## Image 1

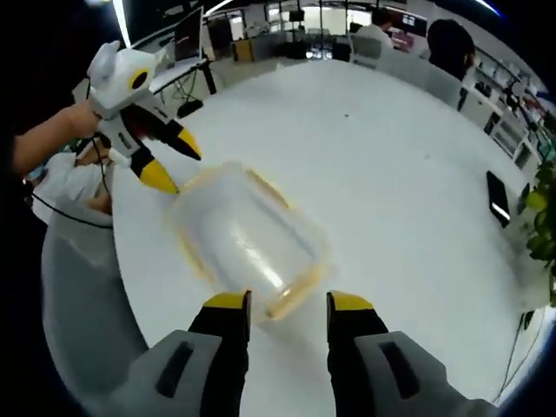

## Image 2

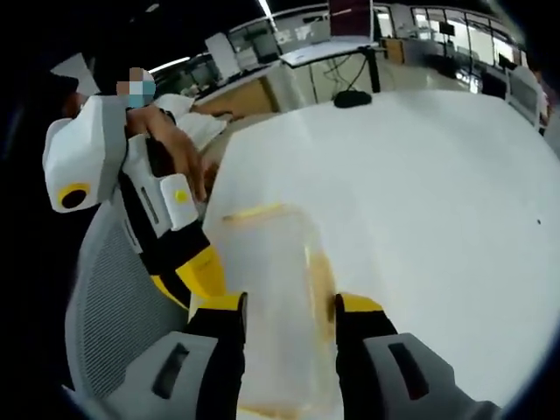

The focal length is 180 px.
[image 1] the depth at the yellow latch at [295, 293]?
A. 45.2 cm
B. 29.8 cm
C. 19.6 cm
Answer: C.
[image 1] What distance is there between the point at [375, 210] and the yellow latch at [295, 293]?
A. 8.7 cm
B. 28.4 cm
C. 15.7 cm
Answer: C.
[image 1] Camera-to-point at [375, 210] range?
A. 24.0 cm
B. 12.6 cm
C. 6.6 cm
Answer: A.
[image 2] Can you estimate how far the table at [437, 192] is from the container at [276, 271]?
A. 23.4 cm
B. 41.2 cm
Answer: A.
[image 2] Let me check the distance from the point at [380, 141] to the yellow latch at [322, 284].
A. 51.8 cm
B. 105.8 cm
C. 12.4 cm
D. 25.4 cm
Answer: D.
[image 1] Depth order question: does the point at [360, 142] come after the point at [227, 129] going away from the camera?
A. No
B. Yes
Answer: A.
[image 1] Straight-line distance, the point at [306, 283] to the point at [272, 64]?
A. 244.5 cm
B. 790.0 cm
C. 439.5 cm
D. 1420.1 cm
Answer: C.
